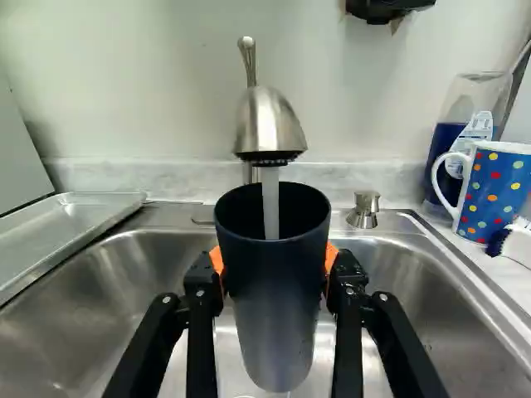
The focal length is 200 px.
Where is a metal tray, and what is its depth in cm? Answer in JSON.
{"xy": [45, 232], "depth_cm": 36.2}
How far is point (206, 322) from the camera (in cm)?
10.7
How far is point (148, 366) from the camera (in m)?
0.090
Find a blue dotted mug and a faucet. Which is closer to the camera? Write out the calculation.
Blue dotted mug: at (496, 167), depth ≈ 26.6 cm
Faucet: at (362, 215), depth ≈ 35.3 cm
Compare the depths: 26.6 < 35.3
Answer: blue dotted mug
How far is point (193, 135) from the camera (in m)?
0.432
